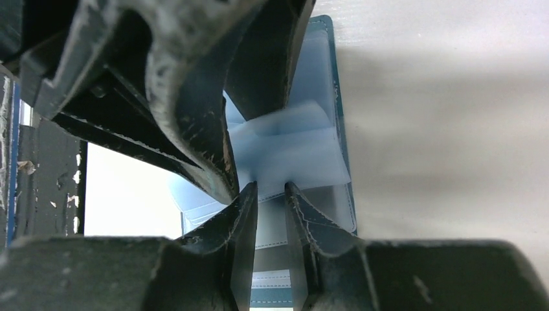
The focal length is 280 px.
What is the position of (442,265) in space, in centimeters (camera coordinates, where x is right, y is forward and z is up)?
(1.9, 3.2, -1.2)

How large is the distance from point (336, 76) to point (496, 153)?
0.087m

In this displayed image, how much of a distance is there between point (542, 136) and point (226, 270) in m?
0.158

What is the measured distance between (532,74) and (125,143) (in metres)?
0.185

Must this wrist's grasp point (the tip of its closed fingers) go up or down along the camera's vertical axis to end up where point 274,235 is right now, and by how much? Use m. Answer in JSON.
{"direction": "down", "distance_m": 0.029}

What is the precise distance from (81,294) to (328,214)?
135 mm

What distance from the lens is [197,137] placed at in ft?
0.255

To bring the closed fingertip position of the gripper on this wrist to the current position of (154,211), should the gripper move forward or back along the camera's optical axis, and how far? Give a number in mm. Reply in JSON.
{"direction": "forward", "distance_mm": 34}

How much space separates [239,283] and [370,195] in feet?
0.313

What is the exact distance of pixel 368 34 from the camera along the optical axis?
152 mm

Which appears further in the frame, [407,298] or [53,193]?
[53,193]

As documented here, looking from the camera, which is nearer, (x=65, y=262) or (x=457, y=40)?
(x=65, y=262)

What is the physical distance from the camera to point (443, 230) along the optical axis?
0.141 meters

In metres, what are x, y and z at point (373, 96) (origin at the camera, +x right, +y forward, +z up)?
(0.054, 0.150, 0.032)

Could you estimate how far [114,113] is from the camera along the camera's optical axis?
0.090 m

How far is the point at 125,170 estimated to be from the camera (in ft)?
0.621

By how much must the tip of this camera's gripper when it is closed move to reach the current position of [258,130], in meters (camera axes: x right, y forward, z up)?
(-0.006, 0.005, 0.031)

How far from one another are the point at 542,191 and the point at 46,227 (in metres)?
0.305

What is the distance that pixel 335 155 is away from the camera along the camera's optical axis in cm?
15.2

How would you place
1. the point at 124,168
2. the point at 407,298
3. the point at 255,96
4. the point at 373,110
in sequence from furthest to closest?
the point at 124,168
the point at 373,110
the point at 255,96
the point at 407,298

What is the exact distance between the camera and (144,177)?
18.6 centimetres

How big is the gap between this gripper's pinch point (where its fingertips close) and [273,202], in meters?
0.014

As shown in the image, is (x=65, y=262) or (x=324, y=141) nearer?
(x=65, y=262)

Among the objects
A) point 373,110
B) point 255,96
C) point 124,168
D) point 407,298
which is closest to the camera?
point 407,298

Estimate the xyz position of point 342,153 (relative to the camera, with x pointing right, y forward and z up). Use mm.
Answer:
(38, 152, 2)

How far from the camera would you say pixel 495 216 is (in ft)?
0.443

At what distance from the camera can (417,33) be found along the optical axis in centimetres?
14.6
